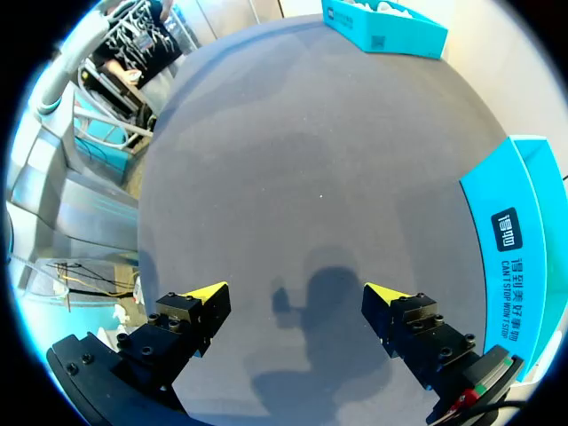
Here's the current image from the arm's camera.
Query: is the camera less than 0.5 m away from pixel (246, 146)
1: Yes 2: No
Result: 1: Yes
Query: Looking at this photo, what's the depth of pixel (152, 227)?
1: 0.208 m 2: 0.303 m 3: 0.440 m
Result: 2: 0.303 m
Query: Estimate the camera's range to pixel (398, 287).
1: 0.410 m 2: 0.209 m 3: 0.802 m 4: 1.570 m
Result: 2: 0.209 m
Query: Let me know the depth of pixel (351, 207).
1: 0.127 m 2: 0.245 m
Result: 2: 0.245 m
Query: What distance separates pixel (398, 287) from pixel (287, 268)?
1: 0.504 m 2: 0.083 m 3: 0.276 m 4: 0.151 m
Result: 4: 0.151 m
